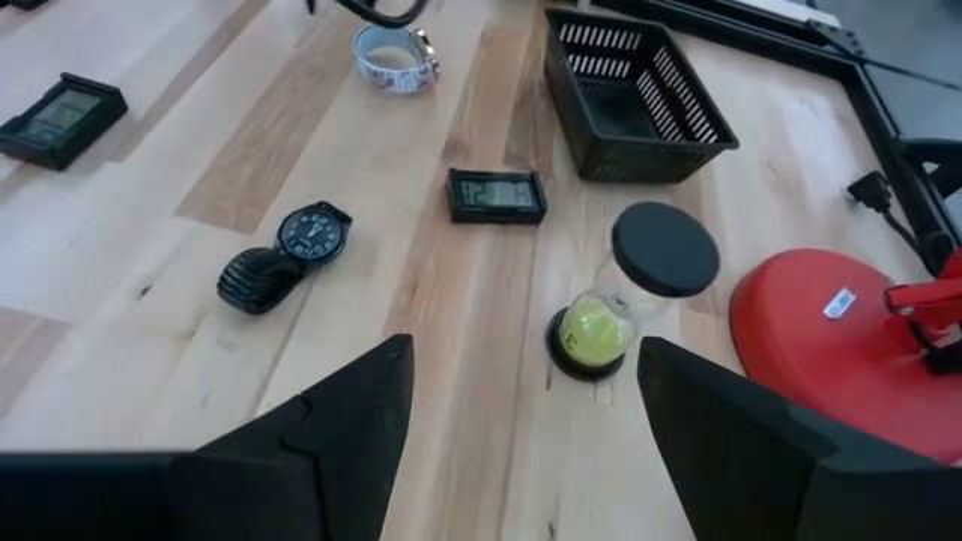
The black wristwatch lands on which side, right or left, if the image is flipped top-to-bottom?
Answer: left
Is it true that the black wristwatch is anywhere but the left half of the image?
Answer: no
